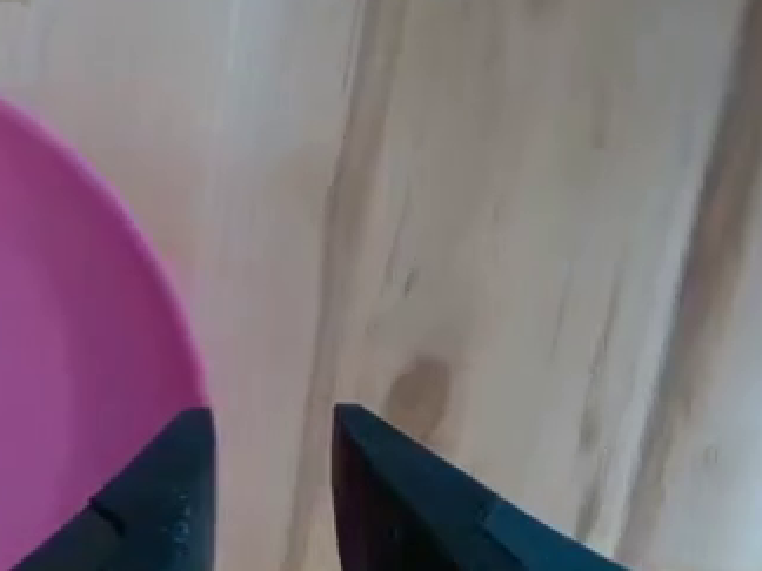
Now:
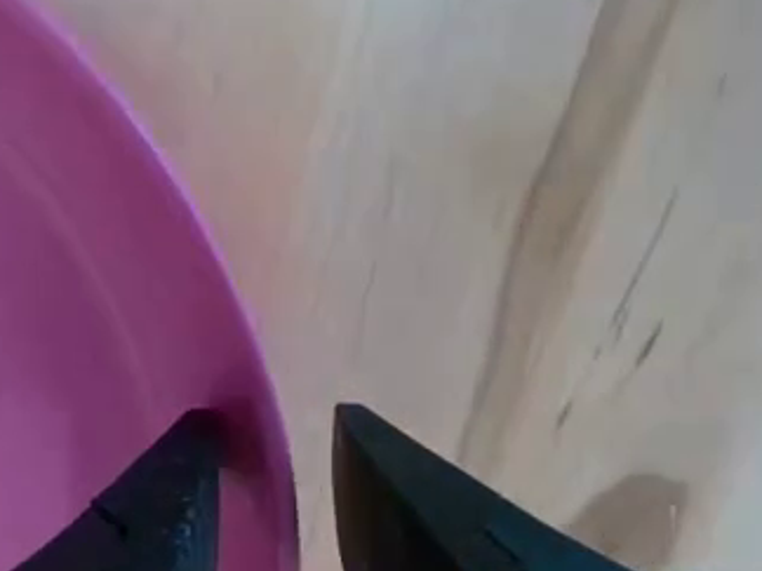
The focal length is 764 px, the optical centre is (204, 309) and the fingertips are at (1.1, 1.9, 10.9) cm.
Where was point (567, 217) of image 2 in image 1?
[354, 209]
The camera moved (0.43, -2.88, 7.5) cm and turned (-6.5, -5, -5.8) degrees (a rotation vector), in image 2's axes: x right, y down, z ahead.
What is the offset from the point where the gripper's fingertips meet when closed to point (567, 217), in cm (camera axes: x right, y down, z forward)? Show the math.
In image 1: (354, 209)
Lens distortion: small
With the camera's turn undone = (354, 209) rotated by (6.5, 5, 5.8) degrees = (443, 136)
Parallax in x = 443 - 567 = -124 px
Pixels from centre = 443 - 204 = 239 px
Depth = (focal length × move right - pixels from centre × move ahead) / parallax = (764 × 0.43 - 239 × 7.5) / (-124) = (328.52 - 1792.5) / (-124) = -1463.98 / (-124) = 11.8 cm
Right of the camera = (x - centre x) × depth / focal length = (567 - 204) × 11.8 / 764 = 5.6 cm
Down from the camera = (y - centre y) × depth / focal length = (217 - 309) × 11.8 / 764 = -1.4 cm
From the fingertips = (right, down, depth) - fingertips = (5.6, -1.4, 11.8) - (1.1, 1.9, 10.9) = (4.5, -3.3, 0.9) cm
If I closed now, would that point be between the fingertips? no
